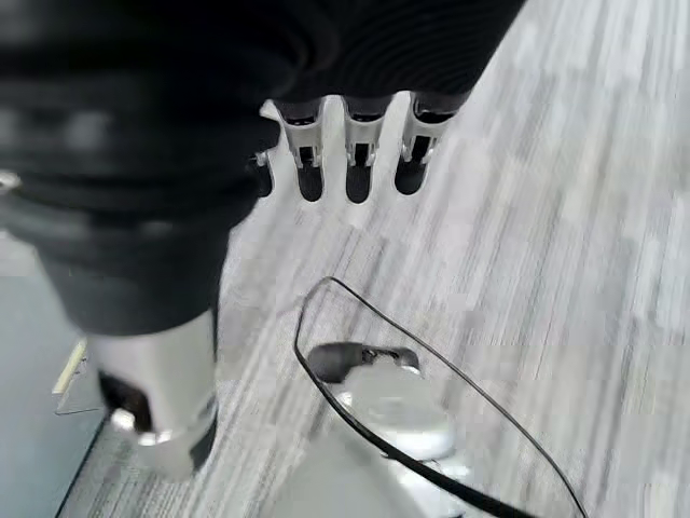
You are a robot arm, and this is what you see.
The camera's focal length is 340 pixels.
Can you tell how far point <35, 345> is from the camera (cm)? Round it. Roughly 37 cm.
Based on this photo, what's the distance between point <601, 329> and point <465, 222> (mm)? It comes to 280 mm.
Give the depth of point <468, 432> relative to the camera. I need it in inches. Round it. Roughly 20 in.
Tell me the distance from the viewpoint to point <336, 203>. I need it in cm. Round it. Roughly 66 cm from the viewpoint.
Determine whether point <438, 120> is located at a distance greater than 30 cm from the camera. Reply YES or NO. NO.
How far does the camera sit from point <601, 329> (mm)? Its depth is about 558 mm.
